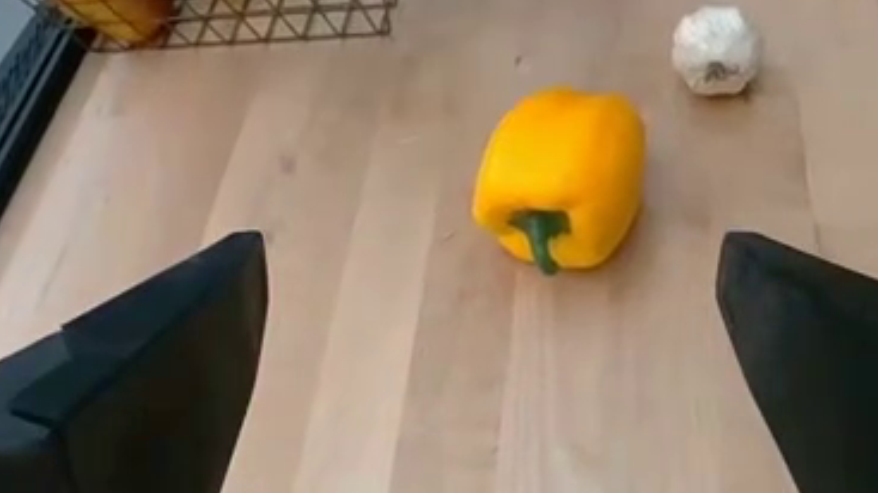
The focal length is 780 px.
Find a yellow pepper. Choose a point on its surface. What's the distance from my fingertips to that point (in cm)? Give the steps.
Where the fingertips would meet: at (496, 283), depth ≈ 11.0 cm
Yellow pepper: at (563, 175), depth ≈ 33.7 cm
Ahead = object depth − fingertip depth = 33.7 − 11.0 = 22.7 cm
Right of the fingertips ≈ 5.0 cm
Down from the fingertips ≈ -0.7 cm
Total distance = √(ahead² + right² + down²) = √(22.7² + 5.0² + (-0.7)²) = 23.3 cm
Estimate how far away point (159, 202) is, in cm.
48.3
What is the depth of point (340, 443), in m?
0.365
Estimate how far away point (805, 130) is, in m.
0.396
